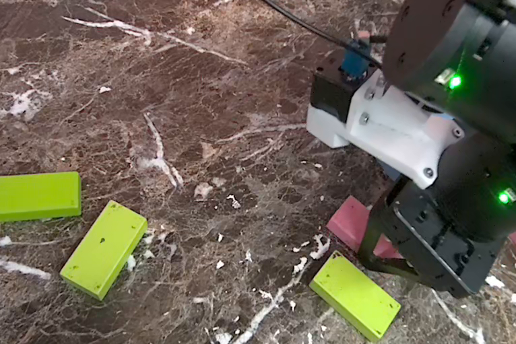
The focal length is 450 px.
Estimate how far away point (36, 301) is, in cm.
30.5
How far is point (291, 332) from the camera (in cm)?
32.3
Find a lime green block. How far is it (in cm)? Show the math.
Position in the image: (106, 247)
Edges: (85, 235), (126, 262)
Apparent size = sqrt((126 - 85)^2 + (262 - 235)^2) = 49 px
Real size ≈ 3.4 cm
Depth = focal length * real size / apparent size = 450 * 3.4 / 49 = 31.2 cm
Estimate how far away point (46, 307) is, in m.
0.305
